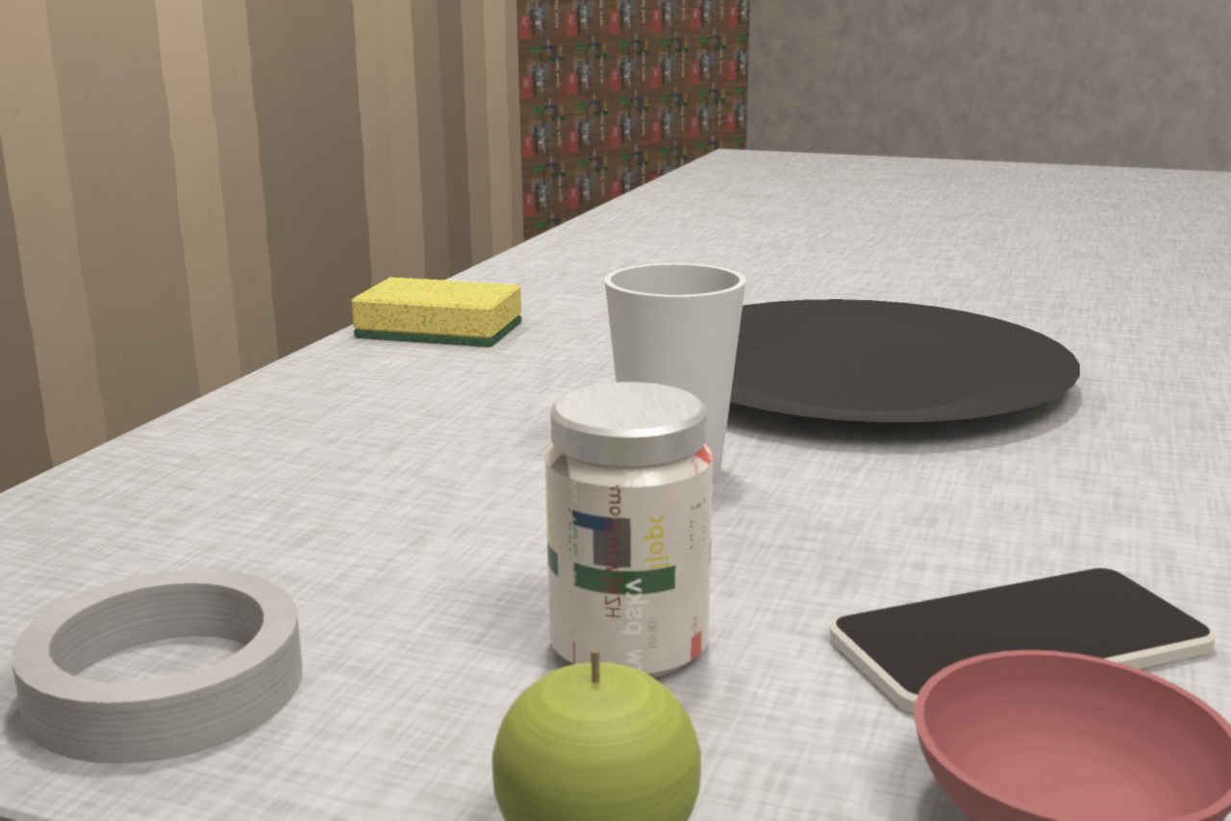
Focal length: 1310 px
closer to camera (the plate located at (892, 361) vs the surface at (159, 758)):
the surface at (159, 758)
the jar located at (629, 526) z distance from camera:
18 inches
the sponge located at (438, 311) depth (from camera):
36 inches
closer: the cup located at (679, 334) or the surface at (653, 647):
the surface at (653, 647)
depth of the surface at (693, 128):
194 inches
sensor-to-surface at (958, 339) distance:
35 inches
